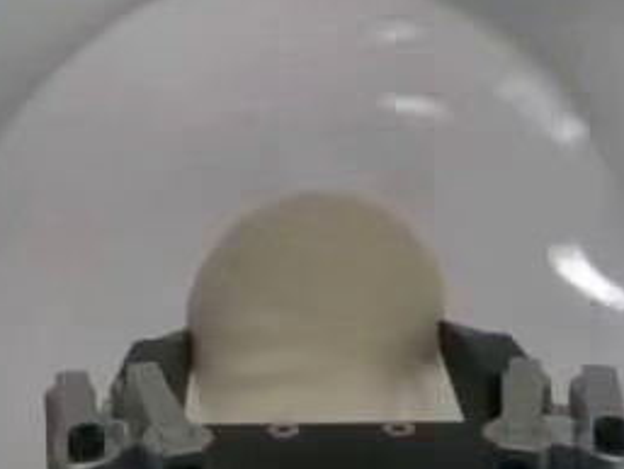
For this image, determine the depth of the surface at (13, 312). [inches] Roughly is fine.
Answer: 12
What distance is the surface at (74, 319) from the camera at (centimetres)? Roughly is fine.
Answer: 33
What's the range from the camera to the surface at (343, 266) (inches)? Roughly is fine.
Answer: 9
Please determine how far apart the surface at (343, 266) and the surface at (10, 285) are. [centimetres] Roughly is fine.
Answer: 15
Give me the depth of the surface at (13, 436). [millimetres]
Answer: 321
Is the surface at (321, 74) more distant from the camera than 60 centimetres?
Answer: no
